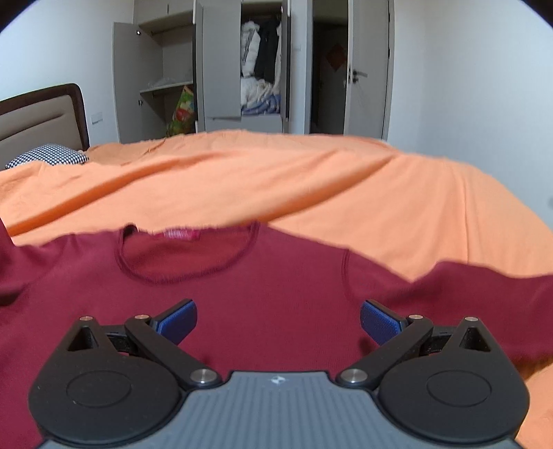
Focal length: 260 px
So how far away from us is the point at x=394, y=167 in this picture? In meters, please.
0.493 meters
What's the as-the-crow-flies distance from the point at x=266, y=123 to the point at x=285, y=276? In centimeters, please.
255.3 centimeters
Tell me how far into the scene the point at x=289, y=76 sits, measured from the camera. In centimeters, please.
192.6 centimeters
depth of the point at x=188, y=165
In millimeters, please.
483 millimeters
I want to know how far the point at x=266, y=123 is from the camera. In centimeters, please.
245.0 centimeters
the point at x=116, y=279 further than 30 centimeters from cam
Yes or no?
no
